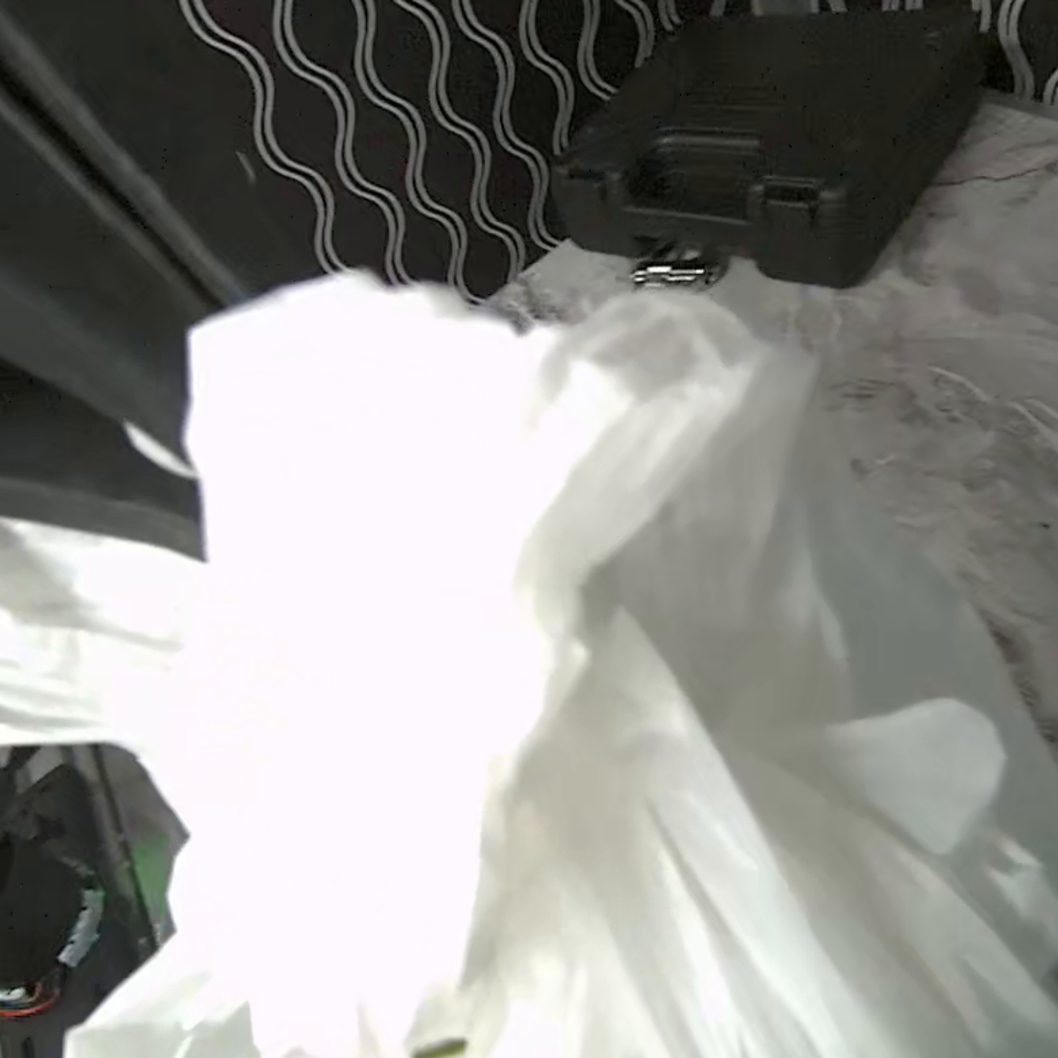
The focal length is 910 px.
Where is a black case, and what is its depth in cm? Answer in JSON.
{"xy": [767, 160], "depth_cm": 56.1}
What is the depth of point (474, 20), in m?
0.650
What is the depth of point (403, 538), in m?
0.069
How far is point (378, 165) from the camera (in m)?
0.656
